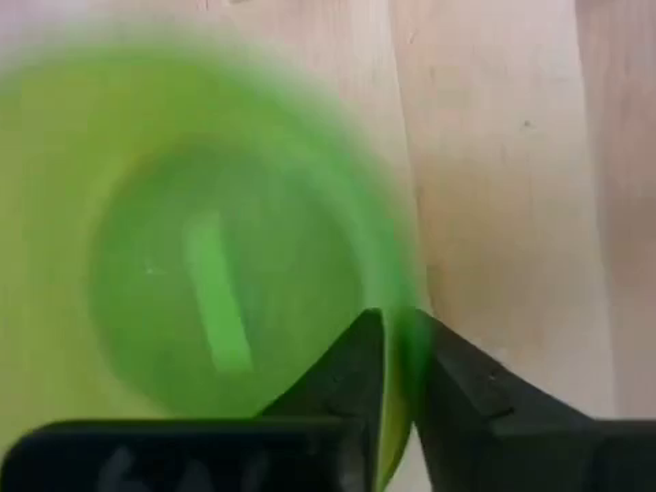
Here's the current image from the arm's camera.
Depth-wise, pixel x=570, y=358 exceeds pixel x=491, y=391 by 5.4 cm.
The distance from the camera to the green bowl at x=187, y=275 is 13.3 cm.
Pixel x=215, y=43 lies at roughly 12.6 cm from the camera.
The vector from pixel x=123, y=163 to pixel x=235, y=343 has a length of 6.3 cm.
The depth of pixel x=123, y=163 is 13.4 cm.
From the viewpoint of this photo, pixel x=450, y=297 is 12.2 cm away.
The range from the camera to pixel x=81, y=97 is 13.4 cm.
